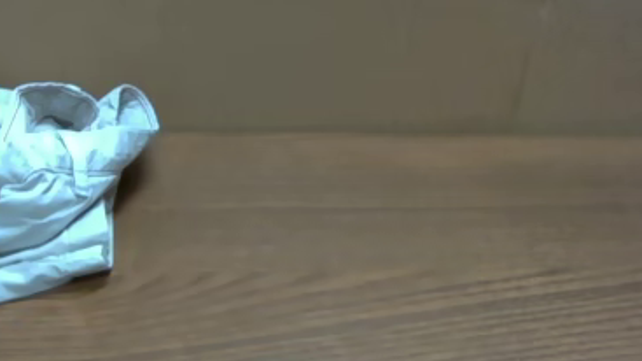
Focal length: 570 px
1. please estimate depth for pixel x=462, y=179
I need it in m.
0.572 m
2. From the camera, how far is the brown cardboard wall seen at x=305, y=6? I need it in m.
0.579 m
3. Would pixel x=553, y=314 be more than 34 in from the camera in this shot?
No
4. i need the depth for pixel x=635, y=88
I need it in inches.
28.1 in
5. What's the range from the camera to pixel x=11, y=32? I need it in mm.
527 mm
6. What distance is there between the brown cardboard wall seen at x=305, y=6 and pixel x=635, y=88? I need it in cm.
41.3 cm
